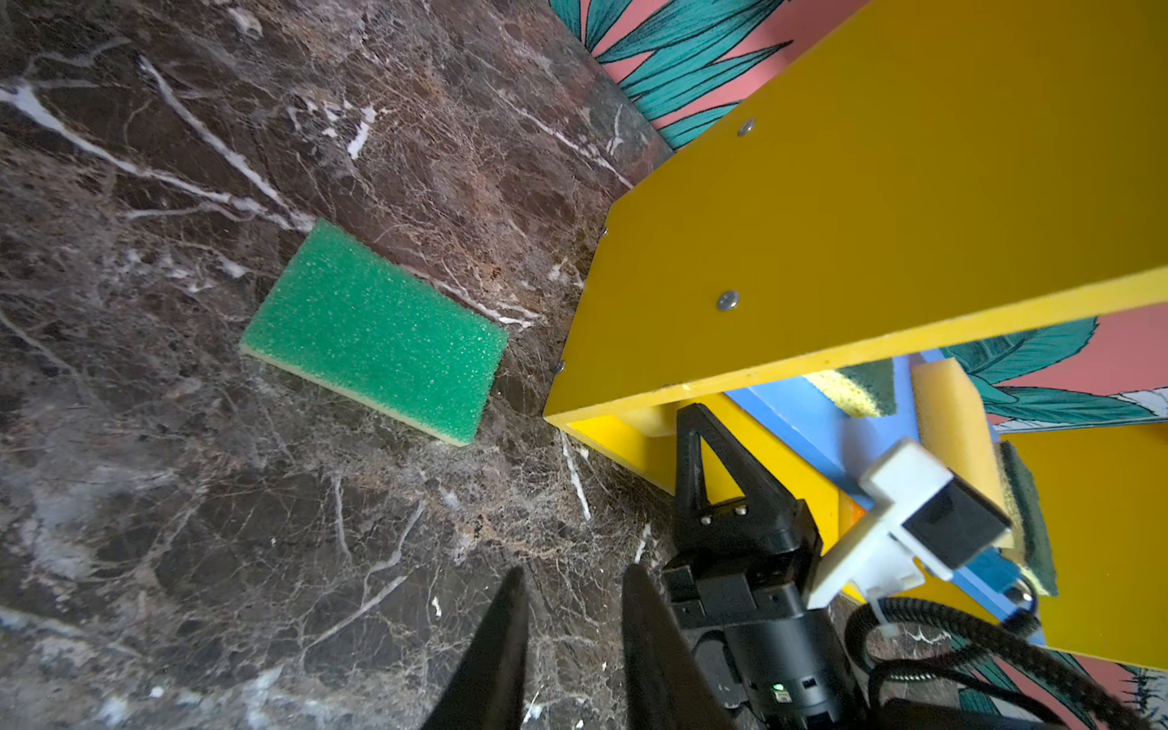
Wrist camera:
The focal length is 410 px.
Operator: Would you mind estimating how wide the green sponge @ (x=359, y=328) is? Measure in m.
Robot: Around 0.067 m, I'd say.
Operator: Which is closer: the green sponge @ (x=359, y=328), the yellow sponge @ (x=951, y=412)?
Robot: The closer one is the green sponge.
Operator: Measure how far the yellow sponge @ (x=951, y=412) and the green sponge @ (x=359, y=328) are from each other. Measure in m.
Robot: Close to 0.389 m.
